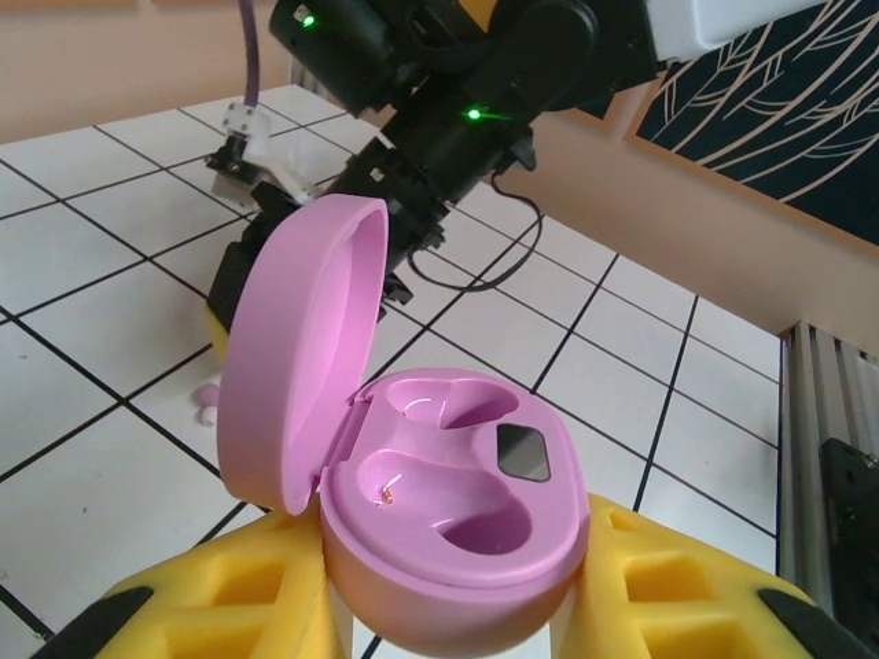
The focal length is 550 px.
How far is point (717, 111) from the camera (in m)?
0.586
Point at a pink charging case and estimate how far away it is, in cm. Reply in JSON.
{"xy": [444, 467], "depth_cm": 8.3}
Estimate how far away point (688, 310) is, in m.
0.587
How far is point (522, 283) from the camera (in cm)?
53.6
